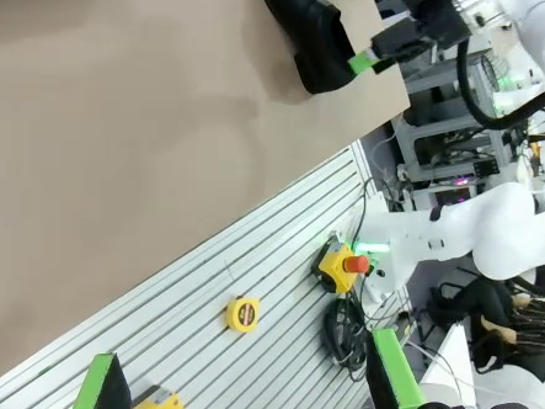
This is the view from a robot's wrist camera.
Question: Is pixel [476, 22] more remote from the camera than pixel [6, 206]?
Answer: yes

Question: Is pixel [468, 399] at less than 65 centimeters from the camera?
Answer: no

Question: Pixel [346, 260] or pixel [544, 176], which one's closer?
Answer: Closer: pixel [346, 260]

